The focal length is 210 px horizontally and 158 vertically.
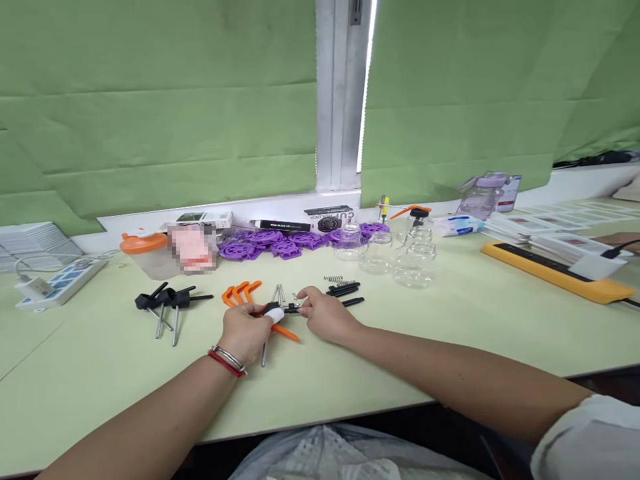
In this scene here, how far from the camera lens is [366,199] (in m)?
0.728

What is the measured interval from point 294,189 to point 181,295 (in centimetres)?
50.0

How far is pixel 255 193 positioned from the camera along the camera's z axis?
0.642m

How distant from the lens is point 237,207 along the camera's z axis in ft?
2.112

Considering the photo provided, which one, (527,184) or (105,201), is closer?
(105,201)

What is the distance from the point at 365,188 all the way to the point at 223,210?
0.454 m

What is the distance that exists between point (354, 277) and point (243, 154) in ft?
1.650

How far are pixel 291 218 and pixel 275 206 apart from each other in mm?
72

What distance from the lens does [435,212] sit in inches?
34.94

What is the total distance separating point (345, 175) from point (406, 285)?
50.7cm

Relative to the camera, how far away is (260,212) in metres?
0.678

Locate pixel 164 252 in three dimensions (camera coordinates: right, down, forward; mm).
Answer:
(-365, 38, 454)

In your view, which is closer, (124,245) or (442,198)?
(124,245)

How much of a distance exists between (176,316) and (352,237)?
44.3 cm

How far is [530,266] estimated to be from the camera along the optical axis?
1.683 ft

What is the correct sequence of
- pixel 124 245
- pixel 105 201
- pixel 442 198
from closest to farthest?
pixel 124 245 → pixel 105 201 → pixel 442 198

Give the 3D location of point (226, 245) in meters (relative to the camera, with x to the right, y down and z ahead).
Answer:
(-0.271, 0.022, 0.587)

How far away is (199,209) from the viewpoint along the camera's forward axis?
579mm

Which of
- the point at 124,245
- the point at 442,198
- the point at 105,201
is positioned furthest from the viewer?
the point at 442,198

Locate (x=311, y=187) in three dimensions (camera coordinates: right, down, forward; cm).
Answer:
(-3.2, -22.7, 69.6)

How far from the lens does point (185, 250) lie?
0.471 metres

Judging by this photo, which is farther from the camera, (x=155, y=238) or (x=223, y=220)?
(x=223, y=220)

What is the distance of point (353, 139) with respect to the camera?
674mm
